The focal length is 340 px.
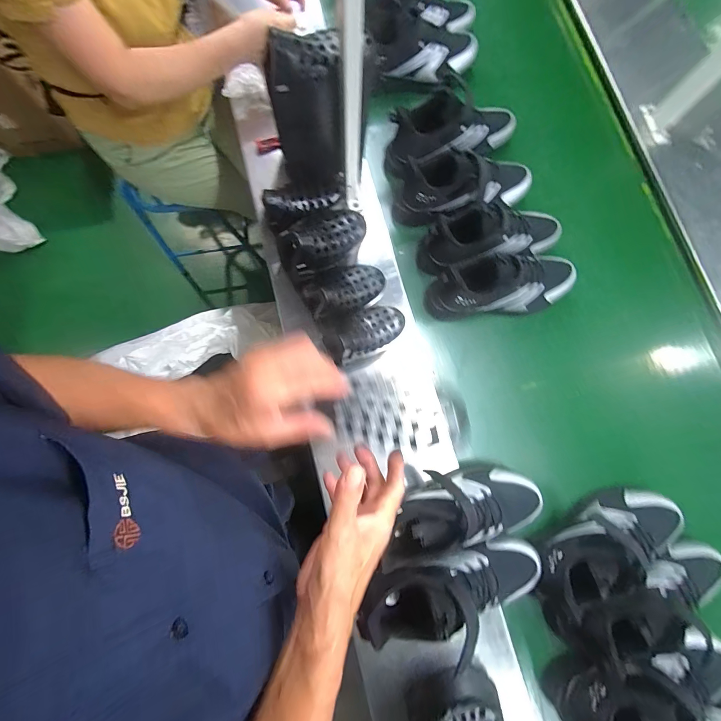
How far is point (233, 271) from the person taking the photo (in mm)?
1353

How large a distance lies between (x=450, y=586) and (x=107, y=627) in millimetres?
386

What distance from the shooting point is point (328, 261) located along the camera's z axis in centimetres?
53.4

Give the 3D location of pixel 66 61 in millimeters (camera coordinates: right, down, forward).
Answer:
(-480, -488, 556)

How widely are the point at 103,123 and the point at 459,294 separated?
82.5 centimetres

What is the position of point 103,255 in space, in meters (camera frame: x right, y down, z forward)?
(-1.125, -0.461, 1.489)

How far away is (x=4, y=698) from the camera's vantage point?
13.4cm

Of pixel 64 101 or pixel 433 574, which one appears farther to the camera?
pixel 64 101

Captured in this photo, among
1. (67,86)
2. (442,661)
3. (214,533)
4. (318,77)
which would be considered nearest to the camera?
(214,533)

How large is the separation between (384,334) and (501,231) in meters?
0.271

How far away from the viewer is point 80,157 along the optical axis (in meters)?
1.413

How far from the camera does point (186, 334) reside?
891 mm

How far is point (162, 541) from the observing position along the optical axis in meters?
0.236

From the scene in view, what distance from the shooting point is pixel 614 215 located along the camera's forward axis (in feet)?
2.264

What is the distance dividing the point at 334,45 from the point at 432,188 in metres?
0.250

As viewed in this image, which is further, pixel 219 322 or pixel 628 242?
pixel 219 322

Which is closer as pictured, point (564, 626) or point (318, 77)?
point (318, 77)

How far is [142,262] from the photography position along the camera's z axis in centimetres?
153.2

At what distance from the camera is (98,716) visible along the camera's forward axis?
0.157 metres

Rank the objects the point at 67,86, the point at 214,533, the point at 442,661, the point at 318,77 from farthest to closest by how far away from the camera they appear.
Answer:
the point at 67,86
the point at 442,661
the point at 318,77
the point at 214,533

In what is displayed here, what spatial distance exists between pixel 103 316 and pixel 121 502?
67.41 inches

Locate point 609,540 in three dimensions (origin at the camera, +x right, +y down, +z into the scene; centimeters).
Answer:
(36.3, 26.2, 49.8)

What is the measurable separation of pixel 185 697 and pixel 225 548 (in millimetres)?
104
